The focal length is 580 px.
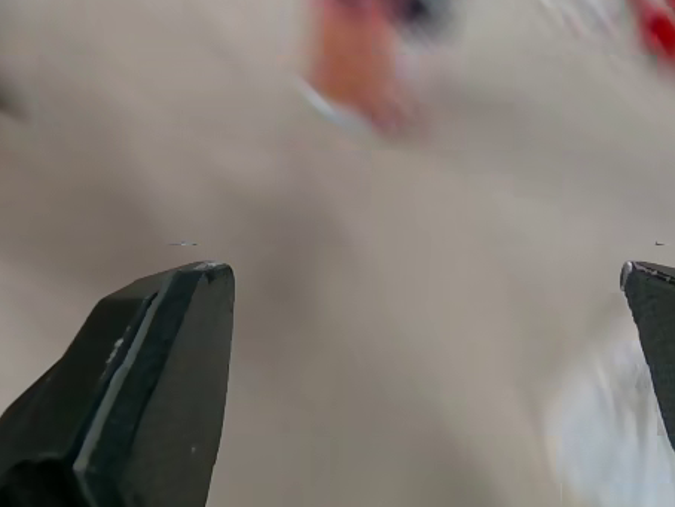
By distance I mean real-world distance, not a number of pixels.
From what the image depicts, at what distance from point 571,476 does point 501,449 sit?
23mm

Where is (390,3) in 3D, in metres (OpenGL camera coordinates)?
(0.023, 0.109, -0.247)

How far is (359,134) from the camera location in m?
0.297

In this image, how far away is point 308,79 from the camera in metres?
0.297

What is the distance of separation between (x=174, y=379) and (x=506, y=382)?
0.518ft

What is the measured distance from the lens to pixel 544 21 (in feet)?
1.320

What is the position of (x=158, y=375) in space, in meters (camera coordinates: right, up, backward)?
(-0.020, -0.013, -0.066)

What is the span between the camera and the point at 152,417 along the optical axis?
64 mm

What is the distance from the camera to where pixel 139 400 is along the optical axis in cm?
6.3

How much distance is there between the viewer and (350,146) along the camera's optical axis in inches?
11.43

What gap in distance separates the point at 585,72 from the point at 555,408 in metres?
0.254

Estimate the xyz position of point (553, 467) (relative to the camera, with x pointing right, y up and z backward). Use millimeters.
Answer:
(69, -68, -185)

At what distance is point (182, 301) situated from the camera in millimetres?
77

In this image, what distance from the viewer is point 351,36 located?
26.4 centimetres

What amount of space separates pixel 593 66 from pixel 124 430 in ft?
1.284

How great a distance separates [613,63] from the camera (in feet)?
1.234
